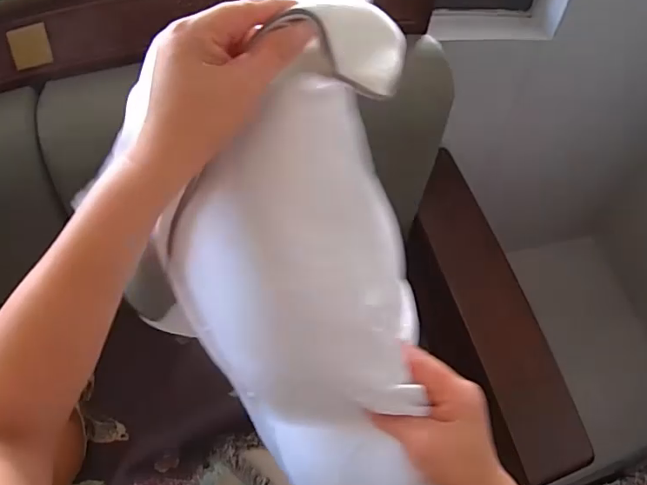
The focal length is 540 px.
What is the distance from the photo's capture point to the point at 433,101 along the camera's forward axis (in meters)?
0.816

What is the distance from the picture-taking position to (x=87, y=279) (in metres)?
0.278

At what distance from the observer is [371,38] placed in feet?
1.094

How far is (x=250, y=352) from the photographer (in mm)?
369

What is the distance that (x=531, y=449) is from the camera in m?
0.771

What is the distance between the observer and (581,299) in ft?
4.538

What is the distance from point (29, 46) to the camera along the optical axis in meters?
0.652

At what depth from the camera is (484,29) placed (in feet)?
3.316

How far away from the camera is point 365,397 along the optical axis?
33.4 centimetres
